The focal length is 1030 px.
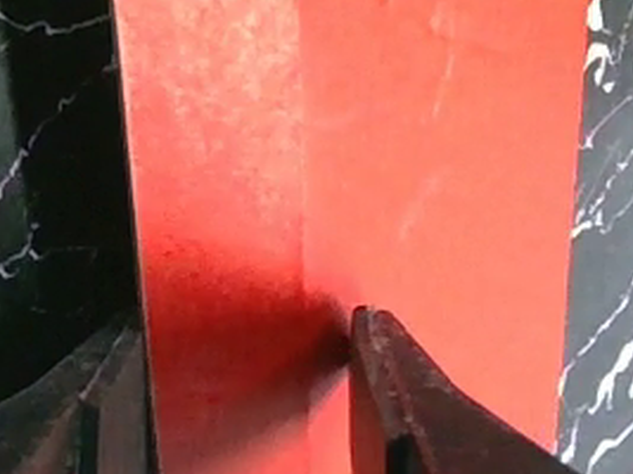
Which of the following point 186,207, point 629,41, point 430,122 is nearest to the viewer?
point 186,207

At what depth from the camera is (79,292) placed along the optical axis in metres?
0.142

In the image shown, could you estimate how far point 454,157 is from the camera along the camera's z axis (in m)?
0.161

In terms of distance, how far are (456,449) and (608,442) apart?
271 mm

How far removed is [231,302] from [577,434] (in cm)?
21.4

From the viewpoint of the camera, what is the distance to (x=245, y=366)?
0.136 metres

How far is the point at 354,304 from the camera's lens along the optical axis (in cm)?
15.0

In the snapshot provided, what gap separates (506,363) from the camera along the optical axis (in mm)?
193

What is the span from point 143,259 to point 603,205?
7.79 inches

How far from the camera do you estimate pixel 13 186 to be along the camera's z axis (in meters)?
0.128

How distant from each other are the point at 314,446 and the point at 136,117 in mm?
60

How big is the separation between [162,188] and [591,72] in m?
0.172

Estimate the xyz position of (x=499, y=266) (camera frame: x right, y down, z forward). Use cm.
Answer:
(3.2, 0.5, 18.1)

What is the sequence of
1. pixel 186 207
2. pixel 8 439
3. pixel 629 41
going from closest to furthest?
pixel 8 439 < pixel 186 207 < pixel 629 41

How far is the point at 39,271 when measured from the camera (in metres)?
0.135

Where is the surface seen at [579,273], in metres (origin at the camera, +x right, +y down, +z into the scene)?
(0.073, 0.010, 0.287)

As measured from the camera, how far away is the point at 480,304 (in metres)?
0.180

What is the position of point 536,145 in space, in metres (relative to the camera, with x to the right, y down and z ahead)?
(0.038, -0.016, 0.179)

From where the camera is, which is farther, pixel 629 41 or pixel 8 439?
pixel 629 41

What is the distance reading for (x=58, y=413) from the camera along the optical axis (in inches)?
3.90

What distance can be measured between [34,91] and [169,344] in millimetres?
36

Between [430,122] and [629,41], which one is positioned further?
[629,41]

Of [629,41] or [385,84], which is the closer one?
[385,84]
